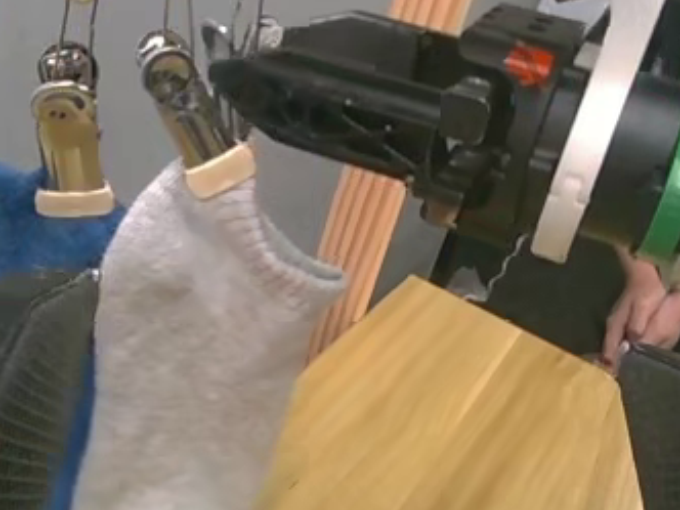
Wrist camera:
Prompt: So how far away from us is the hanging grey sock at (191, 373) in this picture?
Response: about 262 millimeters

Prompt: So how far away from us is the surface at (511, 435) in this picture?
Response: about 523 millimeters

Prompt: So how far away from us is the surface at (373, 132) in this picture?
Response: about 213 millimeters

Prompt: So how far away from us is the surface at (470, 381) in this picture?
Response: about 568 millimeters

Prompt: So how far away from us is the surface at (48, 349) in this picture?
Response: about 81 millimeters

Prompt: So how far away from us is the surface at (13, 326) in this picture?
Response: about 76 millimeters

